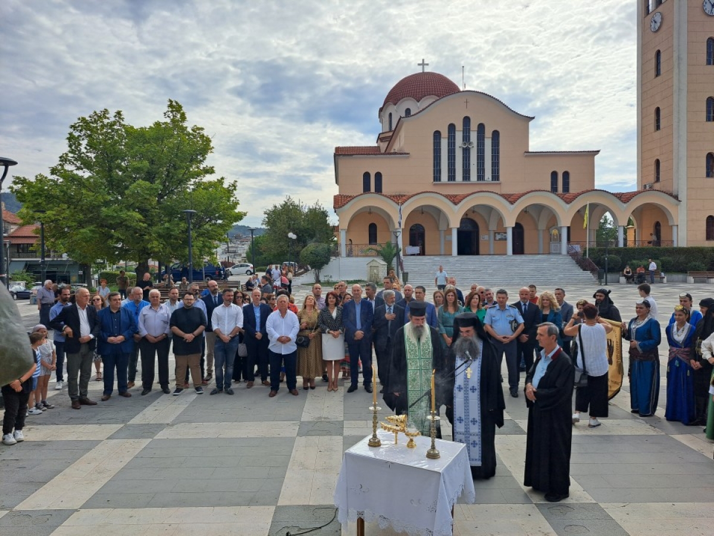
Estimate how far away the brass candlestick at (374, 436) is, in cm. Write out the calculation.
Endpoints: (374, 402), (374, 447)
Real size ≈ 33.9 cm
Apparent size = 447 − 402 = 45 px
Focal length ≈ 490 px
Depth = focal length × real size / apparent size = 490 × 33.9 / 45 = 369.1 cm
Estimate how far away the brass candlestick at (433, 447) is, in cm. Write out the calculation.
Endpoints: (433, 410), (432, 459)
Real size ≈ 34.7 cm
Apparent size = √((433 − 432)² + (459 − 410)²) = 49 px
Depth = focal length × real size / apparent size = 490 × 34.7 / 49 = 347.0 cm
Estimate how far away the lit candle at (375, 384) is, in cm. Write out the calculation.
Endpoints: (374, 366), (374, 406)
Real size ≈ 30.9 cm
Apparent size = 406 − 366 = 40 px
Depth = focal length × real size / apparent size = 490 × 30.9 / 40 = 378.5 cm
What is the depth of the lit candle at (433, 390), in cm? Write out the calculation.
Endpoints: (433, 369), (433, 416)
Real size ≈ 35.6 cm
Apparent size = 416 − 369 = 47 px
Depth = focal length × real size / apparent size = 490 × 35.6 / 47 = 371.1 cm
